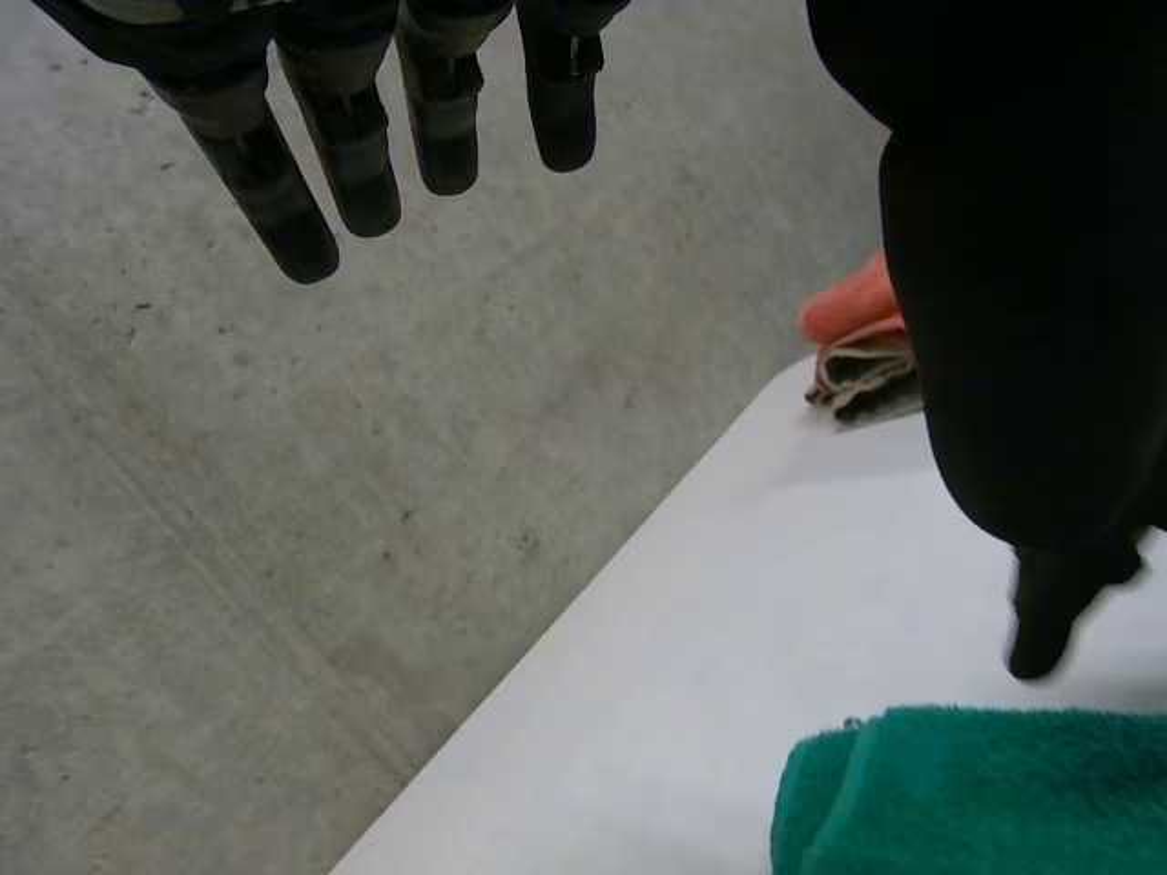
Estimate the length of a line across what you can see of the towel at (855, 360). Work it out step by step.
Real size ≈ 11.5 cm
Edge pixels: (837, 286), (870, 418)
Size in pixels = √((870 - 837)² + (418 - 286)²) = 136 px
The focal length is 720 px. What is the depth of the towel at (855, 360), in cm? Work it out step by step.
Distance from the camera = focal length × real size / size in pixels = 720 × 11.5 / 136 = 60.9 cm
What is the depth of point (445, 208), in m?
0.720
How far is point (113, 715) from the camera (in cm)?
48.4
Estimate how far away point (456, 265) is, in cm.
71.0
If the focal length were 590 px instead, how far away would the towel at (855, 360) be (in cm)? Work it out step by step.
Distance from the camera = focal length × real size / size in pixels = 590 × 11.5 / 136 = 49.9 cm
